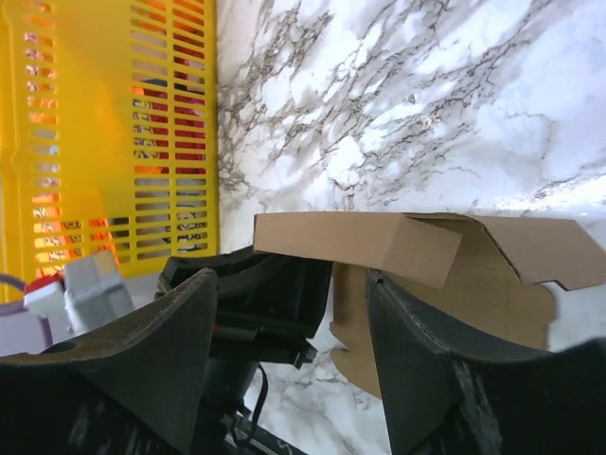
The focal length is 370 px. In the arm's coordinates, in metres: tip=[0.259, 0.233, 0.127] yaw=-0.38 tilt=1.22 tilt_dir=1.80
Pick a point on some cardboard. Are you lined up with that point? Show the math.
Cardboard: at (478, 267)
Where the gripper would land if lowered vertically: (463, 262)
Offset right in the image ≈ 0.008 m
Offset up in the image ≈ -0.002 m
Image right, in the arm's axes = (cos(yaw), sin(yaw)) = (cos(-0.38), sin(-0.38)) = (0.929, -0.371)
Image up, in the arm's axes = (-sin(yaw), cos(yaw)) = (0.371, 0.929)
Move = offset right × image right + offset up × image up = 0.008 × (0.929, -0.371) + (-0.002) × (0.371, 0.929) = (0.007, -0.005) m
Target = tip + move = (0.259, 0.233) + (0.007, -0.005) = (0.266, 0.228) m
Distance to move = √(0.007² + (-0.005)²) = 0.009 m
Lined up (within 0.02 m)? 0.009 < 0.02, so yes
